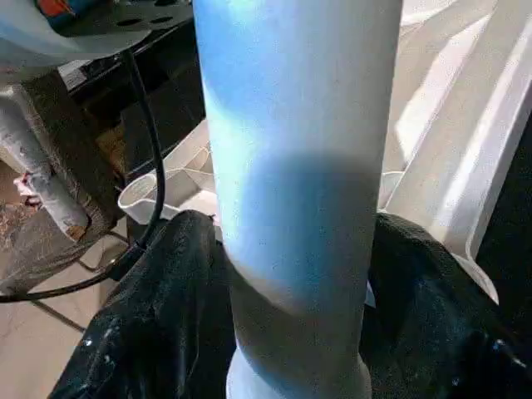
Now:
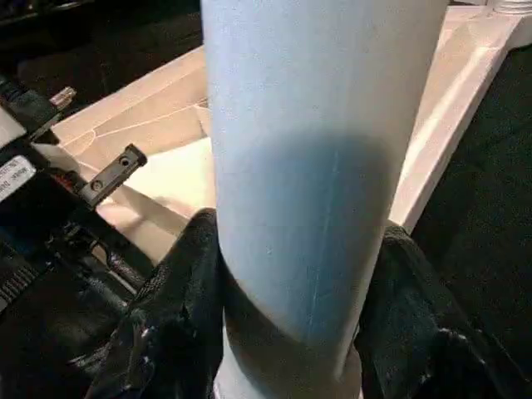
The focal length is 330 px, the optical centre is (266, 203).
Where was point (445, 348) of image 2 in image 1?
on the gripper
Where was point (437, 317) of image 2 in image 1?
on the gripper
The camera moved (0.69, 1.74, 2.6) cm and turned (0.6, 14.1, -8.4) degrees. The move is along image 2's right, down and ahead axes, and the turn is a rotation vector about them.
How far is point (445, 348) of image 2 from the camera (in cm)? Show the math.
Match in image 1: it moves with the camera, so can't triangulate
Depth by eye ≈ 5.5 cm
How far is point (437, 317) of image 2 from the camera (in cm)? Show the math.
Match in image 1: it moves with the camera, so can't triangulate
Depth by eye ≈ 5.7 cm
